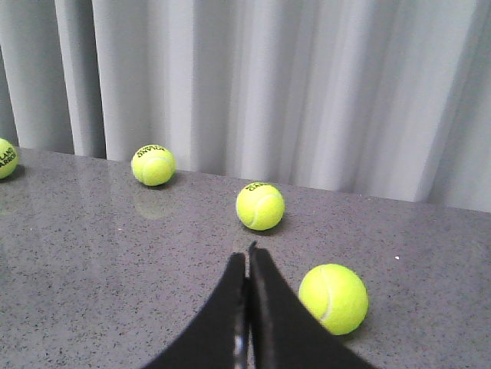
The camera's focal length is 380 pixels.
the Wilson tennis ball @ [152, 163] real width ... 68mm
